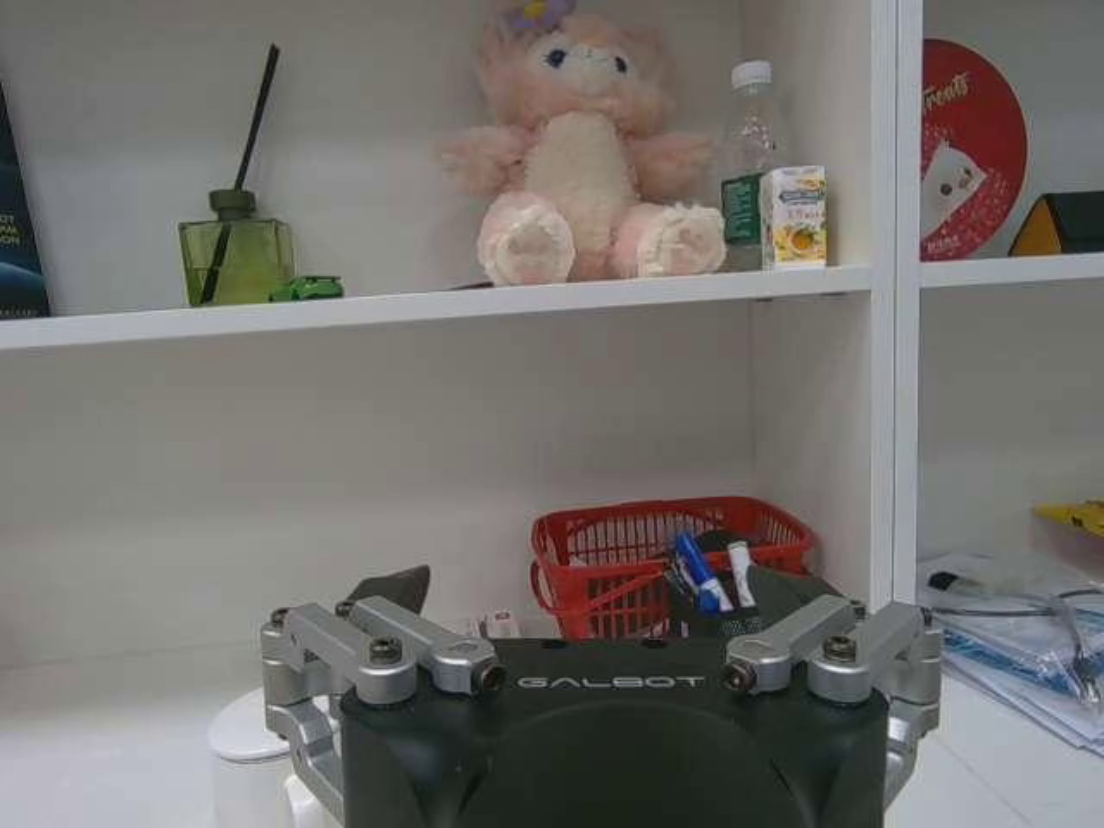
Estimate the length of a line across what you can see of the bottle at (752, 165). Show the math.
Real size ≈ 5.0 cm
Endpoints: (721, 165), (780, 165)
Size in pixels = 780 - 721 = 59 px
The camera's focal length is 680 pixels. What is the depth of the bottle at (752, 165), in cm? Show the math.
Distance from the camera = focal length × real size / size in pixels = 680 × 5.0 / 59 = 57.6 cm
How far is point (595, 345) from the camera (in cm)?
72.1
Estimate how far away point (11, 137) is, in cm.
62.4
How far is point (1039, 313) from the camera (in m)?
0.77
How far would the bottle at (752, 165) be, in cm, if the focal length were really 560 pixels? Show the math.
Distance from the camera = focal length × real size / size in pixels = 560 × 5.0 / 59 = 47.5 cm
